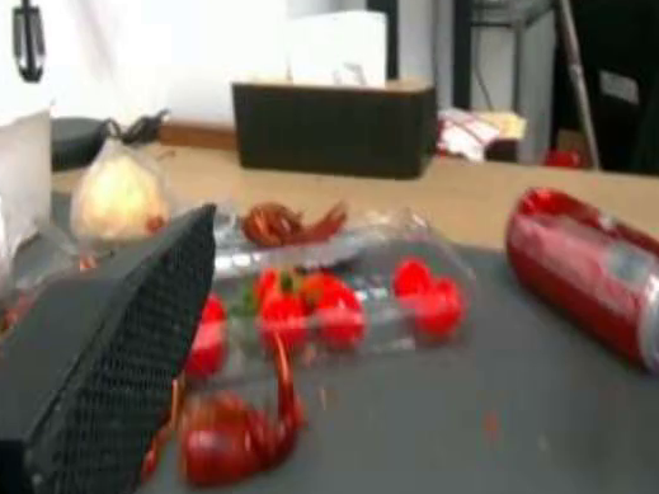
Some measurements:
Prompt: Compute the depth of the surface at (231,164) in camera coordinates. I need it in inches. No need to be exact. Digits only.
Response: 31

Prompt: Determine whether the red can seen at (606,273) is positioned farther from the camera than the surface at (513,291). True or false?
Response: false

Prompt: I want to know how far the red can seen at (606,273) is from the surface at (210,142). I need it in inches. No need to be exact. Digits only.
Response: 24

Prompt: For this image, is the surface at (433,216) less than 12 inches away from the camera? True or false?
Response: false

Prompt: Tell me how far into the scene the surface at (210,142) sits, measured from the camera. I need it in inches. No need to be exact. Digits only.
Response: 34

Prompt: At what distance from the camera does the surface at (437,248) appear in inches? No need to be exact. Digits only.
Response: 19

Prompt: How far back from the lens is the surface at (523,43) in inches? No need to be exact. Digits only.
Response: 68

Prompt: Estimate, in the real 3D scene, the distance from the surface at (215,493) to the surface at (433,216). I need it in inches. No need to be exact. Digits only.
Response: 14

